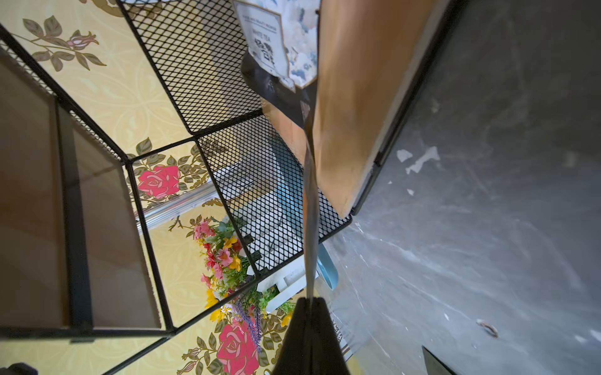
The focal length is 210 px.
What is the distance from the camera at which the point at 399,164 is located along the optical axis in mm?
121

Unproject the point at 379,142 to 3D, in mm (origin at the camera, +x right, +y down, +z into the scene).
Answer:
(41, -24, 120)

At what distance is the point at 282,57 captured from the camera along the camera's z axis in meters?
0.123

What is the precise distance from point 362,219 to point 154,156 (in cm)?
56.7

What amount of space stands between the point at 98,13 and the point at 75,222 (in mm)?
393

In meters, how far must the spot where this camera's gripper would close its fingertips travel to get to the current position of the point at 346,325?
0.388

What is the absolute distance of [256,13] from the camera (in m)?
0.116

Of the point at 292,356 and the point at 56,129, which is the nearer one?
the point at 292,356

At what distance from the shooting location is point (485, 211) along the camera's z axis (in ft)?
0.298

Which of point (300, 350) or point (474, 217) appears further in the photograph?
point (474, 217)

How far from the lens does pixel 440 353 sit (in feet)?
0.557

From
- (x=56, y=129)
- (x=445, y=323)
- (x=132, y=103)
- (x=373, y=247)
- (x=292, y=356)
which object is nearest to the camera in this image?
(x=292, y=356)

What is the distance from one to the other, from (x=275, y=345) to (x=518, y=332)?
54.3 cm

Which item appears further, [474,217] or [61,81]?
[61,81]

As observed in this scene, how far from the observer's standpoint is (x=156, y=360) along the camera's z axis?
19.71 inches

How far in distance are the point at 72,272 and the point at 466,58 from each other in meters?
0.177

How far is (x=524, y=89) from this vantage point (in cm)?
6.5

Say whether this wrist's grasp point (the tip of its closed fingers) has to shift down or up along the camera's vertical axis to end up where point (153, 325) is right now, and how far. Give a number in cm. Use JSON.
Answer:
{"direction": "down", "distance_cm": 2.6}

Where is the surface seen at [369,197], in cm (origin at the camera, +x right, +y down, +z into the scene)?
(4.8, 0.6, 16.0)

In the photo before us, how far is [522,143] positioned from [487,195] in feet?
0.078

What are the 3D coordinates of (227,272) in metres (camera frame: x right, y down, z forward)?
(-0.151, 0.148, 0.399)

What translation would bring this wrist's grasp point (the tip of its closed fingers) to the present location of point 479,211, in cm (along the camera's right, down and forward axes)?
(7.5, -4.1, -0.2)

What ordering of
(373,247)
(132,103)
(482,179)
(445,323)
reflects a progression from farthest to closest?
(132,103) → (373,247) → (445,323) → (482,179)

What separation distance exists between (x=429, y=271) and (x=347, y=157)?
88 mm

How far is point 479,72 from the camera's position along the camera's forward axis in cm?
7.2

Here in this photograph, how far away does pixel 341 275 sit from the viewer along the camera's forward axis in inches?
12.16

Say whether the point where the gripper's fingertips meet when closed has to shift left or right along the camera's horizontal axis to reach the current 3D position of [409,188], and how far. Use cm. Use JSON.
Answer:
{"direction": "right", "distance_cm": 5.9}
